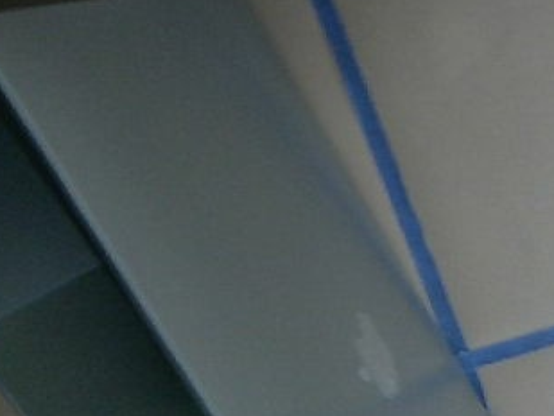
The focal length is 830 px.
(1) Quick one: the point at (x=20, y=108) or the point at (x=18, y=354), which is farther out from the camera?
Solution: The point at (x=18, y=354).
(2) please estimate depth for the point at (x=456, y=69)
Solution: 37.1 cm.
(3) For this image, determine the depth of the point at (x=418, y=153).
Solution: 38.5 cm.
(4) 84 cm — is the point at (x=327, y=85) closer than that to the camera?
Solution: Yes.
(5) What's the depth of the point at (x=528, y=363) in this frame?
Solution: 40.4 cm.
(6) What's the 3D distance the point at (x=327, y=85) to the point at (x=418, y=153)?
Solution: 5.3 cm.
(7) Along the viewing direction, how far away is the point at (x=199, y=234)?
Solution: 23.1 cm.
(8) How far is the point at (x=199, y=234) located from the point at (x=20, y=108)?
Solution: 6.3 cm.
